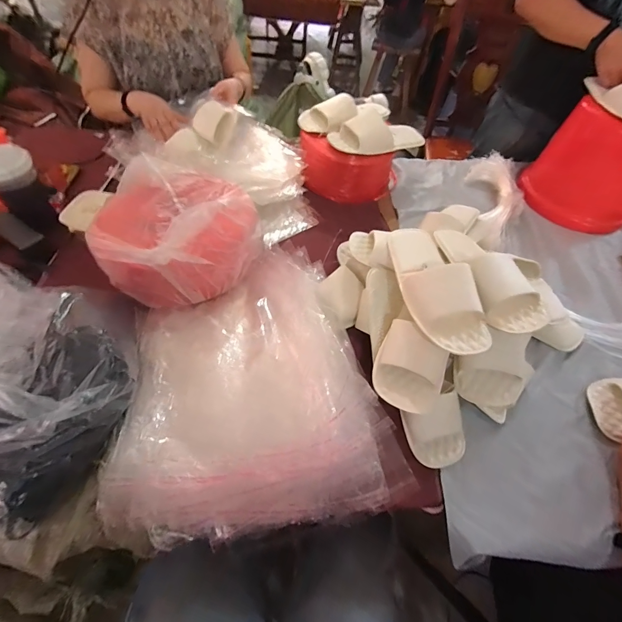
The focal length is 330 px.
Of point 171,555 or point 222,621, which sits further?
point 171,555

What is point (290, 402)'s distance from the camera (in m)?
0.51

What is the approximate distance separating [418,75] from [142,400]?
258.6 centimetres

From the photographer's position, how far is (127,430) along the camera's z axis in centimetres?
48.7

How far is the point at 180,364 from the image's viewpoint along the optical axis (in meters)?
0.55

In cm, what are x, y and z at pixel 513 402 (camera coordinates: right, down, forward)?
(33.2, 14.9, 54.4)

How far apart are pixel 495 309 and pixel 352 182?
1.680ft

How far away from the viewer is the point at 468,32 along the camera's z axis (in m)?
1.21

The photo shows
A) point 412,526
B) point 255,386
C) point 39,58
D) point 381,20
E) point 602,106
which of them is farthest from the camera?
point 381,20

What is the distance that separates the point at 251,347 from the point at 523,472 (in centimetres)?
47.9

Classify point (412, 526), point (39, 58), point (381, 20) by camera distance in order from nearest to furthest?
point (412, 526) → point (39, 58) → point (381, 20)

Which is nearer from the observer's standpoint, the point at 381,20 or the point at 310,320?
the point at 310,320

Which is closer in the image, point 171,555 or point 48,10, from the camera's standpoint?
point 171,555

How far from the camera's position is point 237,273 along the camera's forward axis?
61.4 cm

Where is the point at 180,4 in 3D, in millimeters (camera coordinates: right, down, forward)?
(-335, -786, 834)

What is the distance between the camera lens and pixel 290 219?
80.2 centimetres

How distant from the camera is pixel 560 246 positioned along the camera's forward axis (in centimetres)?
78.9

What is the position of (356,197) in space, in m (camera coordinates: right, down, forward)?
(0.123, -0.309, 0.890)

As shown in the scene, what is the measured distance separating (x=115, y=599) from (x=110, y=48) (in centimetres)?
126.4

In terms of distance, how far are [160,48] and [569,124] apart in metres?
1.06

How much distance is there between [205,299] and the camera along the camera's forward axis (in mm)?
638

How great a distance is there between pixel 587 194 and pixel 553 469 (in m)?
0.67

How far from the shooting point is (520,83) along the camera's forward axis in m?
0.87
